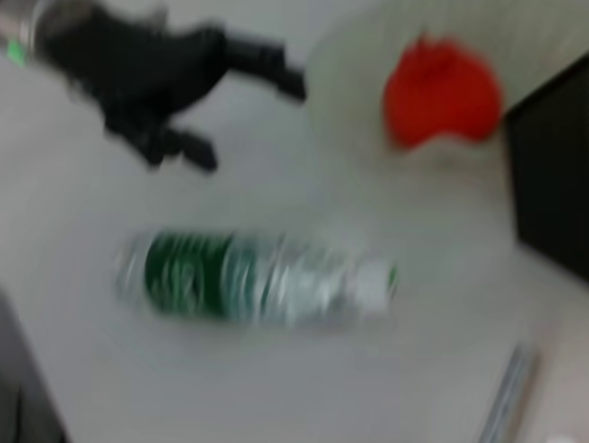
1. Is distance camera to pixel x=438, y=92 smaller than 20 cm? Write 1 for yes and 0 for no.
0
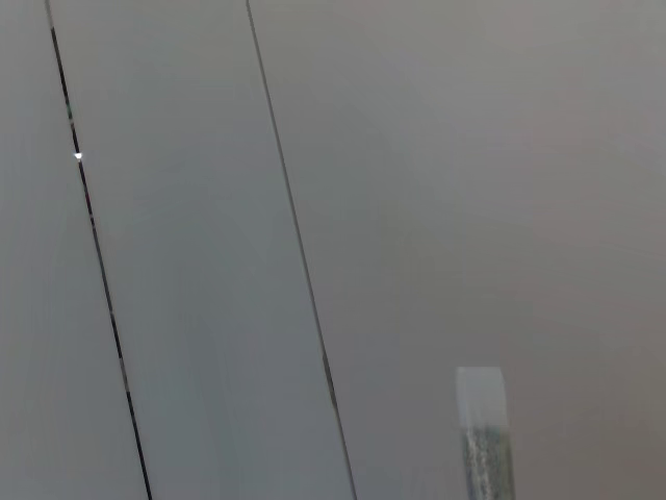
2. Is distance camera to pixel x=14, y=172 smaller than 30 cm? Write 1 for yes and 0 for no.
0
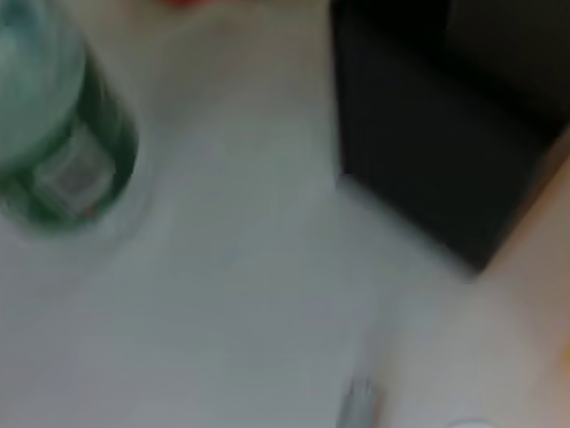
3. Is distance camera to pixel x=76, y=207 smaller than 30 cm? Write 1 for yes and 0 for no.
1
